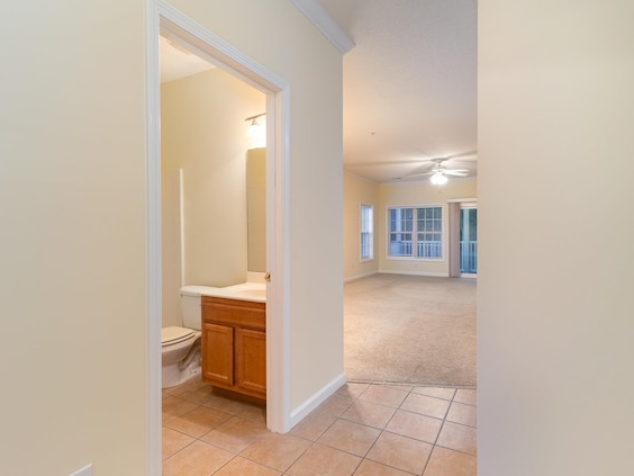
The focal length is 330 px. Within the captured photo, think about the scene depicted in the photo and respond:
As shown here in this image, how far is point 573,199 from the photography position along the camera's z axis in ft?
3.20

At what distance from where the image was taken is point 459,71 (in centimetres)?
308

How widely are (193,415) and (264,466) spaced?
0.78 meters

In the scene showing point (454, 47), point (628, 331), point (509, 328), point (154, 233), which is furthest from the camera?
point (454, 47)

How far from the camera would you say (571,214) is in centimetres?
98

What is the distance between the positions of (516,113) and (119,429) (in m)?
1.72

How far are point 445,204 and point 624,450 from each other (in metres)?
8.49

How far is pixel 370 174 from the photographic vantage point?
8.44m

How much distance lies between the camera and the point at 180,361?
112 inches

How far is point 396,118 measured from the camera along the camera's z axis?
4387mm

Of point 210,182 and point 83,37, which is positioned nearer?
point 83,37

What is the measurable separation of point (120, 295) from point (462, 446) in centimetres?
194

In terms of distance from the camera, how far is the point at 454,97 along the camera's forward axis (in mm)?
3681

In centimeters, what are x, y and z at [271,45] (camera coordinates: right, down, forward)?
(-26, -111, 193)

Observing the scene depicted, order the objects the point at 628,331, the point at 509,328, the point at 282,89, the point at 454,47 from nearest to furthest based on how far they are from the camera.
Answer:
the point at 628,331 < the point at 509,328 < the point at 282,89 < the point at 454,47

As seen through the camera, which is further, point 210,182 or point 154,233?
point 210,182

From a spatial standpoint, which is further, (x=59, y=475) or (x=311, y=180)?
(x=311, y=180)

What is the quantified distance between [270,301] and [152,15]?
1495 mm

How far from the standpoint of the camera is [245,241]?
302 centimetres

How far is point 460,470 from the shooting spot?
169cm

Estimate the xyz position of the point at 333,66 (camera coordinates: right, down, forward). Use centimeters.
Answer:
(12, -130, 255)

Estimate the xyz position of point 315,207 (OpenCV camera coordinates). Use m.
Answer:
(-0.01, -0.21, 2.35)

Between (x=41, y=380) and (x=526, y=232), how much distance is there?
155 centimetres
